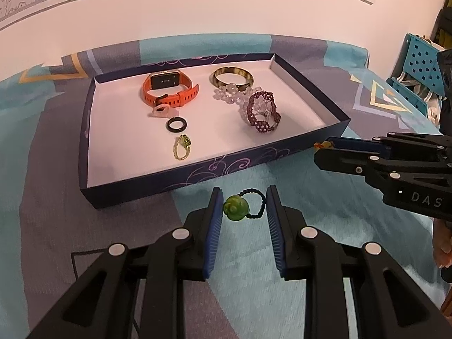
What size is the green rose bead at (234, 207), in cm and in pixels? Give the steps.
Physical size ≈ 1.5 cm
Endpoints: (226, 199), (245, 217)
Size in the image = √((245 - 226)² + (217 - 199)²) = 26 px
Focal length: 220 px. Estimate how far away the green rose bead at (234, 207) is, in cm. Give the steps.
Depth = focal length · physical size / size in the image = 220 · 1.5 / 26 = 12.7 cm
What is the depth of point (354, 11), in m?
0.452
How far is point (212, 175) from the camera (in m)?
0.189
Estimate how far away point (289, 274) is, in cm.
6.6
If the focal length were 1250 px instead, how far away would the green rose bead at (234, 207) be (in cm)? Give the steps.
Depth = focal length · physical size / size in the image = 1250 · 1.5 / 26 = 72.1 cm
